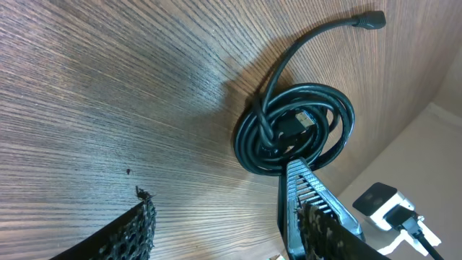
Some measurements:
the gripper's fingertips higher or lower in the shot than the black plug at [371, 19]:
lower
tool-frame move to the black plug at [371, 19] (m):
right by 0.129 / up by 0.071 / forward by 0.165
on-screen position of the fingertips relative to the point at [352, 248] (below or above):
above
